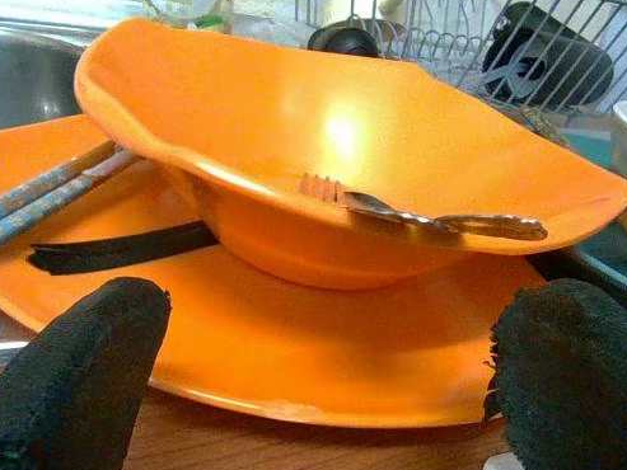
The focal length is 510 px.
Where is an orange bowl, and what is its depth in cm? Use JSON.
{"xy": [239, 116], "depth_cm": 24.4}
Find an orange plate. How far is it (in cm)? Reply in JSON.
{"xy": [262, 344], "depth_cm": 15.3}
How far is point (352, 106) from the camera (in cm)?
26.4
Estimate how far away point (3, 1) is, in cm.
47.1
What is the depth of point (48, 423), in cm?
6.1
